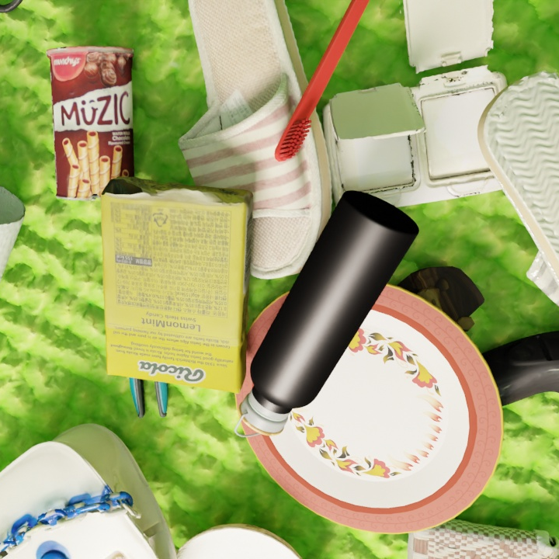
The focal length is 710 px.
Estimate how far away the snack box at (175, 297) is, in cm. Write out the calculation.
Opposite edges: (178, 184), (178, 385)
True span ≈ 16.7 cm
Span in the image = 385 − 184 = 201 px
Depth = focal length × true span ÷ span in the image = 710 × 16.7 ÷ 201 = 59.0 cm
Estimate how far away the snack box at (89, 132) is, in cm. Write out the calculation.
Opposite edges: (89, 46), (90, 198)
True span ≈ 12.8 cm
Span in the image = √((90 − 89)² + (198 − 46)²) = 152 px
Depth = focal length × true span ÷ span in the image = 710 × 12.8 ÷ 152 = 59.8 cm
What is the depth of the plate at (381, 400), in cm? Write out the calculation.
Opposite edges: (466, 333), (305, 506)
True span ≈ 20.3 cm
Span in the image = √((466 − 305)² + (506 − 333)²) = 236 px
Depth = focal length × true span ÷ span in the image = 710 × 20.3 ÷ 236 = 61.1 cm
